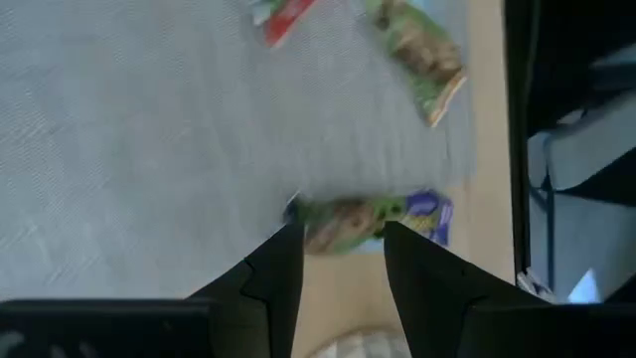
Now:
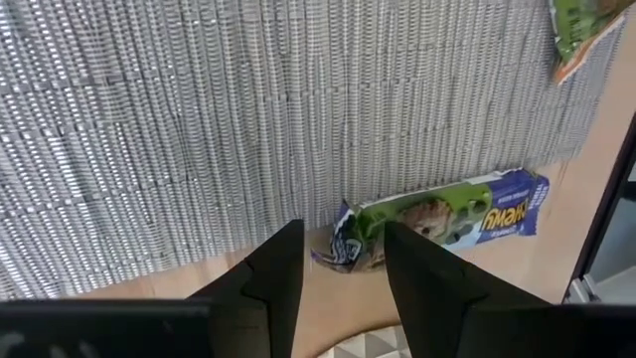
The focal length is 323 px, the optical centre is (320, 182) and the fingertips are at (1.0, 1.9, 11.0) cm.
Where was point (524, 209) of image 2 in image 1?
[434, 221]
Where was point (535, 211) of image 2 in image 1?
[445, 226]
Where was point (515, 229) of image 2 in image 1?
[428, 234]
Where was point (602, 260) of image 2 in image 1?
[538, 256]
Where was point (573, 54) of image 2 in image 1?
[435, 106]
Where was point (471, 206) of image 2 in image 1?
[389, 207]
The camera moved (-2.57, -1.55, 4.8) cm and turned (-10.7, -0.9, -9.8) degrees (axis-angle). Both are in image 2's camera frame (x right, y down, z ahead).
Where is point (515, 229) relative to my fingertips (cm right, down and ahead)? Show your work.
In image 1: (428, 234)
Lens distortion: small
Without the rotation = (428, 234) rotated by (10.7, 0.9, 9.8) degrees = (427, 191)
Parallax in x = 427 - 515 = -88 px
Pixels from centre = 427 - 320 = 107 px
Depth = (focal length · move right - pixels from centre · move ahead) / parallax = (323 · (-2.57) - 107 · 4.8) / (-88) = (-830.11 - 513.6) / (-88) = -1343.71 / (-88) = 15.3 cm
Right of the camera = (x - centre x) · depth / focal length = (515 - 320) · 15.3 / 323 = 9.2 cm
Down from the camera = (y - centre y) · depth / focal length = (229 - 182) · 15.3 / 323 = 2.2 cm
From the fingertips = (right, down, depth) - fingertips = (9.2, 2.2, 15.3) - (1.0, 1.9, 11.0) = (8.2, 0.3, 4.3) cm
Between the fingers? no
